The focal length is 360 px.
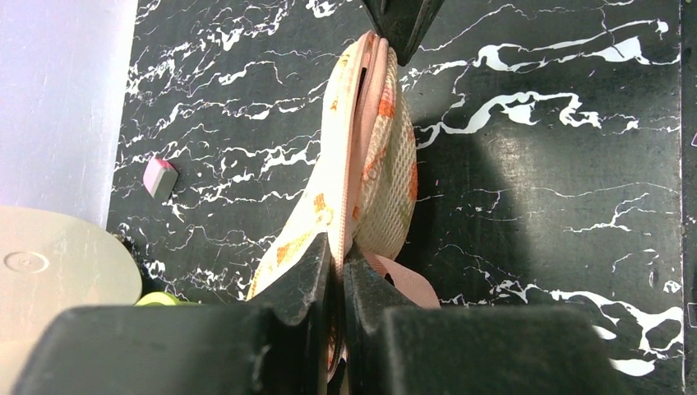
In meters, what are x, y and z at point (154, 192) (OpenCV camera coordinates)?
(-0.245, -0.012, 0.463)

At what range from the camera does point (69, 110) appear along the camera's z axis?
0.56 m

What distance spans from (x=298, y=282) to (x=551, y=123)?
0.676 ft

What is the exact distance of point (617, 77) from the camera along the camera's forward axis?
206 mm

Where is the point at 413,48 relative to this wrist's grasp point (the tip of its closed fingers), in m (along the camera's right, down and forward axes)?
(0.042, -0.104, 0.049)

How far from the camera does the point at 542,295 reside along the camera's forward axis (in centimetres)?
21.5

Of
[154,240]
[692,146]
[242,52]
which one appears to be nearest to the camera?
[692,146]

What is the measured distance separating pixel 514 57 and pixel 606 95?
2.46 inches

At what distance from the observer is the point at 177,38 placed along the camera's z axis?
1.713ft

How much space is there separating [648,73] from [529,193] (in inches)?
3.54

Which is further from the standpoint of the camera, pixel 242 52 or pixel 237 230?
pixel 242 52

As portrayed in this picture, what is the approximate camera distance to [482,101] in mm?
250

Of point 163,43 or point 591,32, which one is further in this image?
point 163,43

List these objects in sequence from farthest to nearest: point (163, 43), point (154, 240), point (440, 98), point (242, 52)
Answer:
point (163, 43), point (154, 240), point (242, 52), point (440, 98)

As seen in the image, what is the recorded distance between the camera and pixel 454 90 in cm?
26.3

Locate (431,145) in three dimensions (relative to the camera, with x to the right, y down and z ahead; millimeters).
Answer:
(68, -42, 269)

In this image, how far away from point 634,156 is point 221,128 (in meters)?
0.39

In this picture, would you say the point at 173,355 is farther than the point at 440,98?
No

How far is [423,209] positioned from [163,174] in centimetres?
35.1

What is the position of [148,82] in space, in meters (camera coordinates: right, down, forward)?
(-0.307, -0.187, 0.558)

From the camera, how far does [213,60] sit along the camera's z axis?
457mm

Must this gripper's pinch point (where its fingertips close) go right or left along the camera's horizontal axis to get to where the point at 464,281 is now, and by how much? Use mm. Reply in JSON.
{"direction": "right", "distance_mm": 86}

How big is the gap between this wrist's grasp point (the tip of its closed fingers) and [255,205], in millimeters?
243

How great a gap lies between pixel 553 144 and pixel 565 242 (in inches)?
2.40

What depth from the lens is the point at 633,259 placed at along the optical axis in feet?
0.63

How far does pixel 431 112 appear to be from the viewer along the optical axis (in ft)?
0.89

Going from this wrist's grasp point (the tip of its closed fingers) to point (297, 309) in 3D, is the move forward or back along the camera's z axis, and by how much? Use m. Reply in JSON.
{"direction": "back", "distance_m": 0.075}
